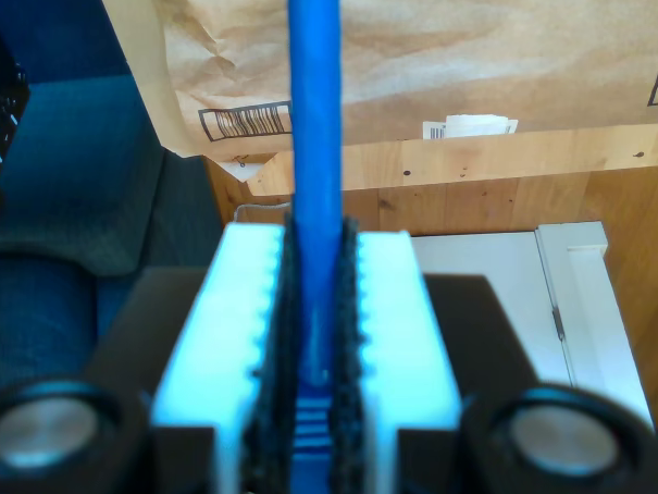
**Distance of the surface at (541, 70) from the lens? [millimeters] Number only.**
504

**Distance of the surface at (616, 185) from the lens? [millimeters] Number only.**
1887

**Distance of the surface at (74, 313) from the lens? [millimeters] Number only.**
1084

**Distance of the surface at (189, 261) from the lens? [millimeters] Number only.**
1475

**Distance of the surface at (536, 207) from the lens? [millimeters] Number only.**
1944

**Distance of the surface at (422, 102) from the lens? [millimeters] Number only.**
533

